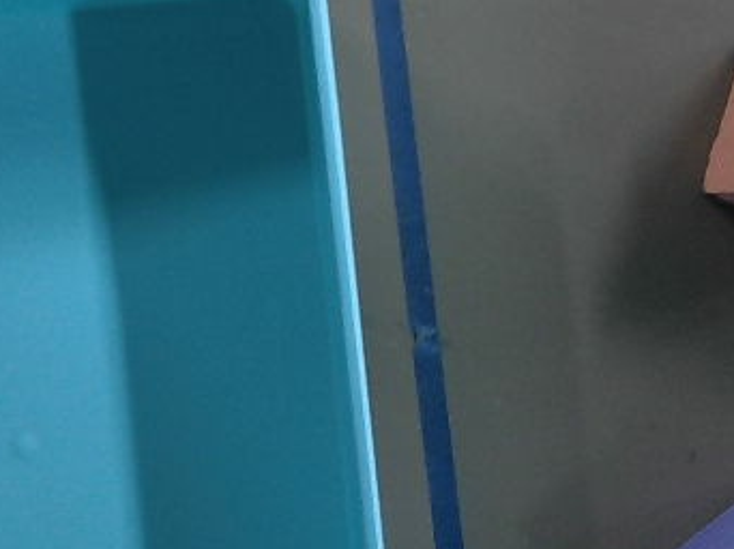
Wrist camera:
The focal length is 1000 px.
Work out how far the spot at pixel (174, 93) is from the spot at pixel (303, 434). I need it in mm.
approximately 128 millimeters
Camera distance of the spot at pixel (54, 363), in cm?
approximately 35.2 centimeters
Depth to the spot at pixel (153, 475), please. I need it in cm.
approximately 35.6 centimeters
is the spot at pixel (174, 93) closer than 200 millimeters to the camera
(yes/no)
no
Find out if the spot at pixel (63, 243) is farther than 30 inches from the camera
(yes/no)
no
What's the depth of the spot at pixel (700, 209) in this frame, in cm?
approximately 35.0 centimeters
